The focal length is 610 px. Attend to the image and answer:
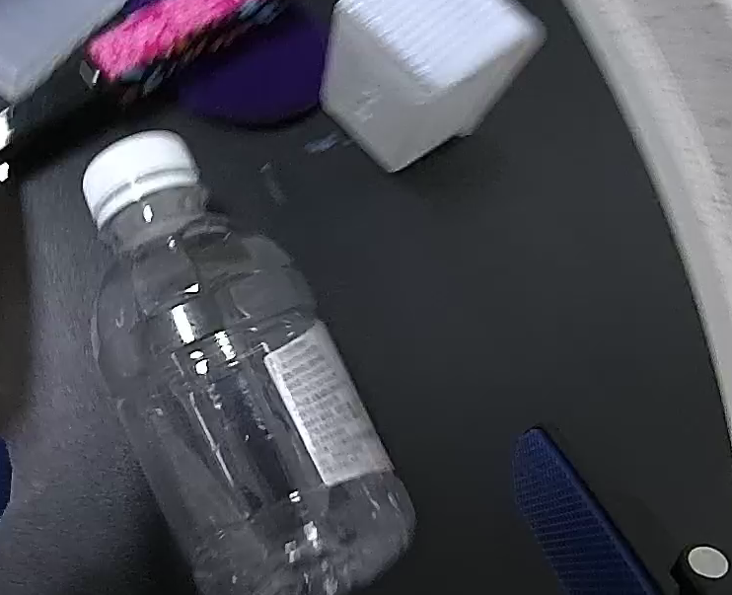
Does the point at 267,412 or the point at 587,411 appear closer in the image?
the point at 267,412

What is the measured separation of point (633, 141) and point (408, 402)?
0.572ft

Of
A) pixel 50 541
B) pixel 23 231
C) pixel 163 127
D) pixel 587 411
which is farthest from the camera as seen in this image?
pixel 587 411

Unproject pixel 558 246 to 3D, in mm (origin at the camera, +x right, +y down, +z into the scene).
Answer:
(79, -20, 236)

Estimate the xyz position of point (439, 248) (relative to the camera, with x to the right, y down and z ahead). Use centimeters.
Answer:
(2.7, -1.8, 21.8)

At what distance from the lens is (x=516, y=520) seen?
20.1 centimetres

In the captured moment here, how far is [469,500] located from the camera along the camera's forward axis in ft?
0.647

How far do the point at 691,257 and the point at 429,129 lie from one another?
160mm

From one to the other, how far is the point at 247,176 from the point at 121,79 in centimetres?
5.5

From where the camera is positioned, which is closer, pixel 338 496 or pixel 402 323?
pixel 338 496

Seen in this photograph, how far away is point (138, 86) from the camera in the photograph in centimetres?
18.5

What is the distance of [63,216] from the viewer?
0.587 ft

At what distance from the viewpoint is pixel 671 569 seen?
7.4 cm

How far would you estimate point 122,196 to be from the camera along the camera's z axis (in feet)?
0.484

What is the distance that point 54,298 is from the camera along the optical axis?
172mm

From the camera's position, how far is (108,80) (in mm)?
173

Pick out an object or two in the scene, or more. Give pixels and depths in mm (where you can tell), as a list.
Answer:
- white cap (139,174): 147 mm
- pink wrapper (193,21): 182 mm
- clear bottle (248,396)

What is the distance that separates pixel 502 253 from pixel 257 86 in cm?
11.0
